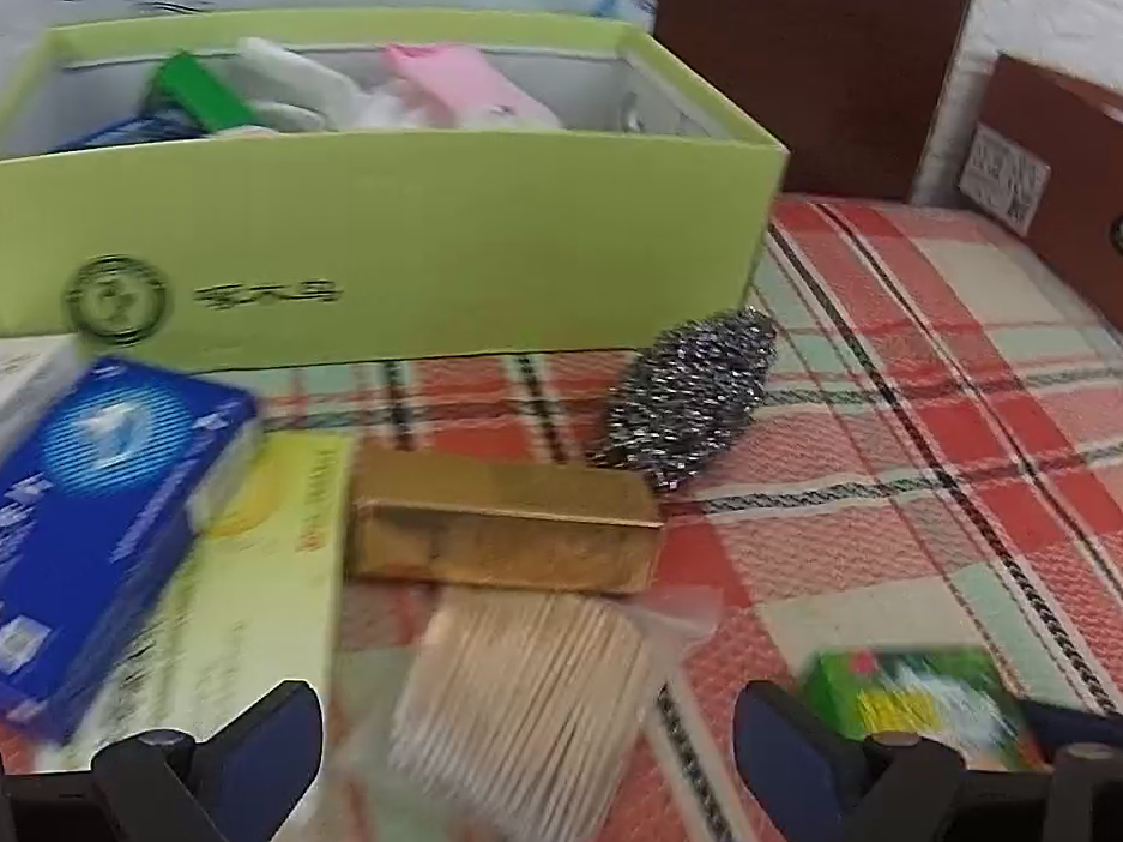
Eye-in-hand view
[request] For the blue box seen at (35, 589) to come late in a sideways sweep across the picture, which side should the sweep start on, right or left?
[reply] Right.
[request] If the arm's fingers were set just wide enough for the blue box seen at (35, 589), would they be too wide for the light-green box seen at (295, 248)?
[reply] No.
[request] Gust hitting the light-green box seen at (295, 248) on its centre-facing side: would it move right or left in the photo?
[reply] Left.
